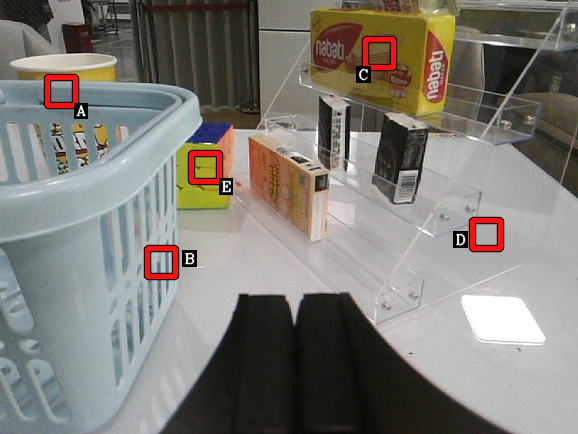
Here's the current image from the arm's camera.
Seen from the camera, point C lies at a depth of 46 cm.
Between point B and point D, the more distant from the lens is point D.
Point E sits 55 cm from the camera.
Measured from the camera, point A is 37 cm away.
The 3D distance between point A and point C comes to 30 cm.
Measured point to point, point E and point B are 23 cm apart.
